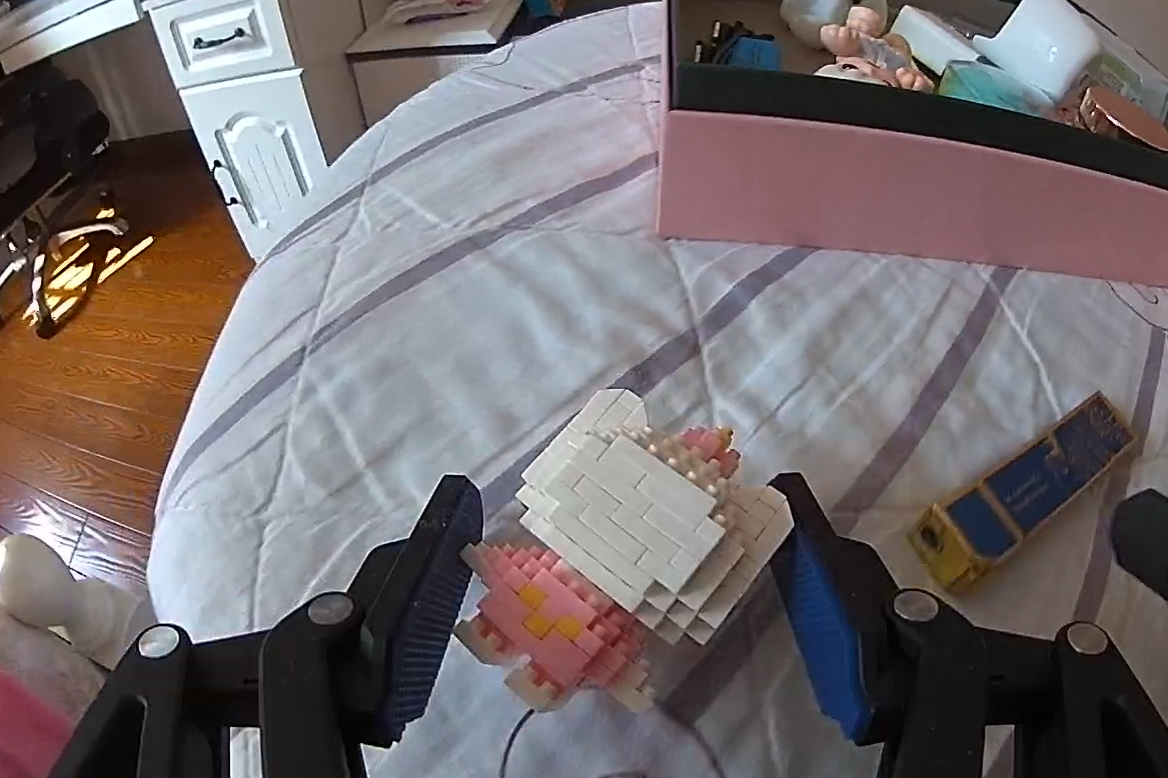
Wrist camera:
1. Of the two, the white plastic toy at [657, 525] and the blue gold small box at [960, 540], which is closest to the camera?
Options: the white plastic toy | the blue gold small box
the white plastic toy
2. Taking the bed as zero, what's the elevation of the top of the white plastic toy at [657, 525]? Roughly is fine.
4 centimetres
